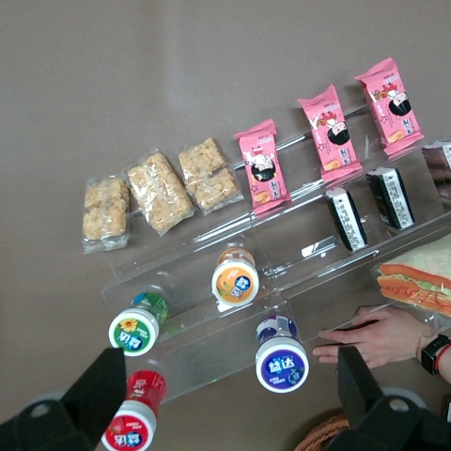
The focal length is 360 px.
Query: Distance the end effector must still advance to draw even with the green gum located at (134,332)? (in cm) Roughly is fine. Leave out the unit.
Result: 26
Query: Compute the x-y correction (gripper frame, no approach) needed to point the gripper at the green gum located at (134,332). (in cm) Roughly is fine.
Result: left 14 and down 11
